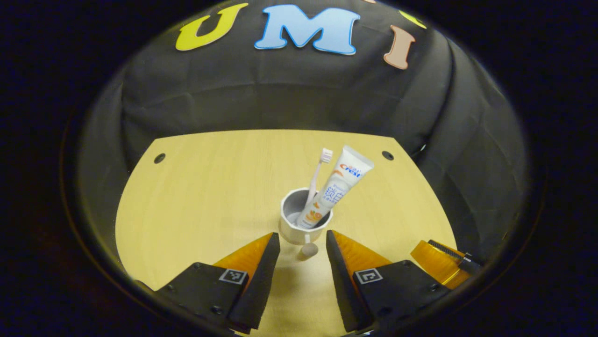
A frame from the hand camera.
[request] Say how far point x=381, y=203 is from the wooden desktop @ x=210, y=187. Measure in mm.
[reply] It comes to 473 mm.
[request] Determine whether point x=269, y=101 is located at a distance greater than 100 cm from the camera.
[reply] no
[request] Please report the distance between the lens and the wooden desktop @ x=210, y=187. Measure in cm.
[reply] The depth is 34.7 cm.
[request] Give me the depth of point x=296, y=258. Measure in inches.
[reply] Looks like 9.8 in.
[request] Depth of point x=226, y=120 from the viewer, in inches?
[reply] Approximately 21.8 in.
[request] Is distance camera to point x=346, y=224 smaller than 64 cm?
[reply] yes
